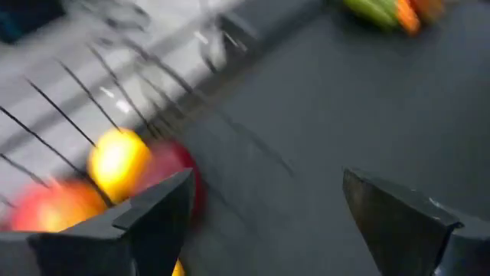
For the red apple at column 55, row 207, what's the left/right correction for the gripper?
7.0 inches left.
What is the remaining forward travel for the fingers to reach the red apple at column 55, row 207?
3.3 inches.
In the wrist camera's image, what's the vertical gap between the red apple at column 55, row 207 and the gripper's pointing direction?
2.8 inches down.
